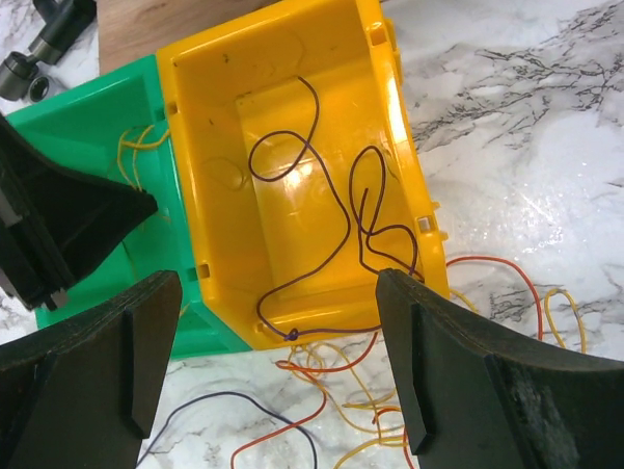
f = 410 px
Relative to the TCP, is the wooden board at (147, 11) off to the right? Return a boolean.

False

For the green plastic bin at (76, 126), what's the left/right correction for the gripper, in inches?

5.4 inches to the left

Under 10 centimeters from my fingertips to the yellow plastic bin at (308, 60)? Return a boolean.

False

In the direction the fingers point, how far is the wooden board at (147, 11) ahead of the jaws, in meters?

0.285 meters

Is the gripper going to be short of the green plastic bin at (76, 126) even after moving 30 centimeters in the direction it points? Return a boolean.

False

